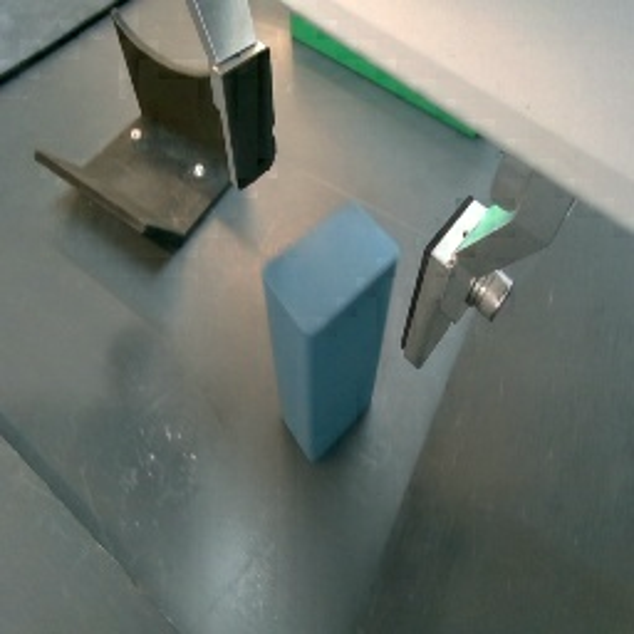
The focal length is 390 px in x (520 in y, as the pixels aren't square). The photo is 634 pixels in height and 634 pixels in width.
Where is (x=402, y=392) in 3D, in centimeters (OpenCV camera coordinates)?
(5.8, 3.5, 24.0)

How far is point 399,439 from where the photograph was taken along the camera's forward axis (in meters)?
0.227

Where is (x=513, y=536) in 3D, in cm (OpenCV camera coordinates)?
(8.0, 6.5, 15.1)

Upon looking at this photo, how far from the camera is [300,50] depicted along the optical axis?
0.424 metres

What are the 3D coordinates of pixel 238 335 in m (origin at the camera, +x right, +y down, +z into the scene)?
(-0.048, 0.009, 0.261)

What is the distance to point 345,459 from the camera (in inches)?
8.77

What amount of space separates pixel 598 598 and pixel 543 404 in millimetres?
68

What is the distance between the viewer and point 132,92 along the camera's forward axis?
39.5 centimetres

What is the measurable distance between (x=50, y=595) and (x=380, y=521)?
0.157 m

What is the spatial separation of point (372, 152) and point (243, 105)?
21.2 cm

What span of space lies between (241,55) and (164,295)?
0.545 ft

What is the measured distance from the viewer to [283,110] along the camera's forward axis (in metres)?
0.375

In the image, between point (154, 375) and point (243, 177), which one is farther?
point (154, 375)

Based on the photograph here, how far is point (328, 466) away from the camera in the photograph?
8.70 inches

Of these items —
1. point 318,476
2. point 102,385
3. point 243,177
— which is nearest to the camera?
point 243,177

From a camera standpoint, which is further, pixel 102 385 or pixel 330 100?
pixel 330 100

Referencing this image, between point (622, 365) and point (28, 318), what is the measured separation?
34.9cm

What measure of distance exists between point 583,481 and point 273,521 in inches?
5.63

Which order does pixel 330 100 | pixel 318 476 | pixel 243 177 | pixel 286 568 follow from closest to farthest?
pixel 243 177 < pixel 286 568 < pixel 318 476 < pixel 330 100

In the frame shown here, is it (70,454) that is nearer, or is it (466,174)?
(70,454)

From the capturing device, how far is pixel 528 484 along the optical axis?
0.159 meters

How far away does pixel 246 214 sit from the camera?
0.313 m

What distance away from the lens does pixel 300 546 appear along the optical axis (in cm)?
20.3
